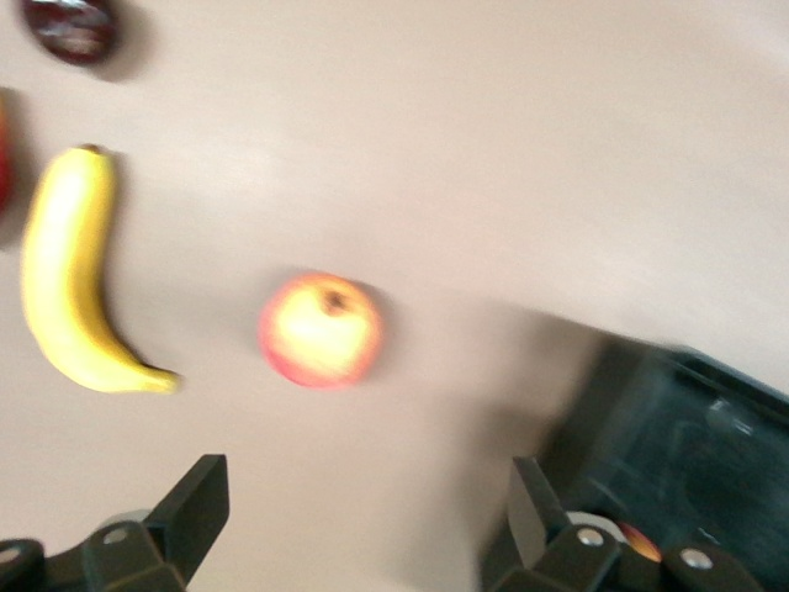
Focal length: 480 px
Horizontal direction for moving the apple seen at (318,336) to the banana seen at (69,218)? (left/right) left
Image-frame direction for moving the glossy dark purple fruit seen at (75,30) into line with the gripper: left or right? right
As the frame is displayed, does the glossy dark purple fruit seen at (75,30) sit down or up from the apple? up
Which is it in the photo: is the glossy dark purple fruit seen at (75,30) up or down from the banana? up
